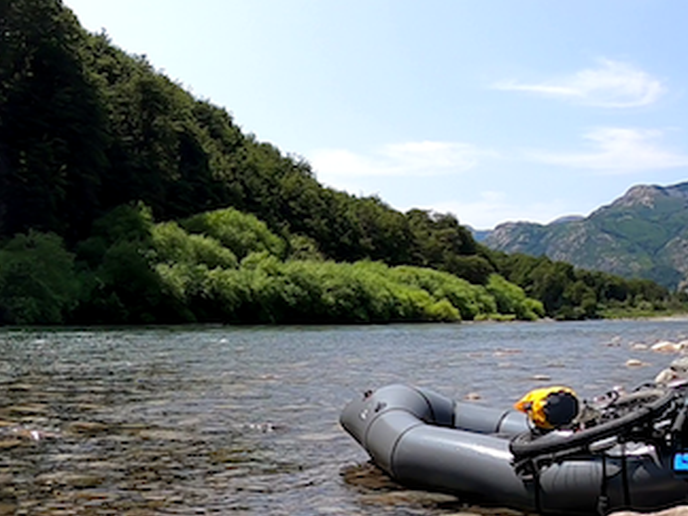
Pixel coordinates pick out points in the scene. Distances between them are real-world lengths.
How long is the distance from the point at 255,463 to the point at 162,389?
7.04 meters

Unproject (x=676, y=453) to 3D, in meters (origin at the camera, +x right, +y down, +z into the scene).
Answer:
(2.48, 1.48, 7.63)

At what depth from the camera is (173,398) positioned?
603 inches

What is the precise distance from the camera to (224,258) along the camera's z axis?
64.2 metres

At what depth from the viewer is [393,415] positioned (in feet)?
30.7

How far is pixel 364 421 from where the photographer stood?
9.77 meters

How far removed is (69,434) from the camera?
1110 centimetres

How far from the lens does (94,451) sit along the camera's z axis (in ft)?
33.0

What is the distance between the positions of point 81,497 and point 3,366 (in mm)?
12837

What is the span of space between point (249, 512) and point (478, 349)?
87.0ft

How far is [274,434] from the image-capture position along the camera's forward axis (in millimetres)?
11933

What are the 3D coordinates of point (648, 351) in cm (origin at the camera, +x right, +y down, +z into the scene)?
(955, 299, 3200)

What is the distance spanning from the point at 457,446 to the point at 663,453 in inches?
66.4

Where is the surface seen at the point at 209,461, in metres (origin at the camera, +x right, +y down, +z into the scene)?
(-1.41, 2.11, 9.87)

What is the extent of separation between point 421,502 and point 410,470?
1.49ft

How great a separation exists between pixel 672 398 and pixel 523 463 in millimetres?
1222

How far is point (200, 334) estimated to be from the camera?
1531 inches

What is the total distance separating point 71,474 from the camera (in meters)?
8.80
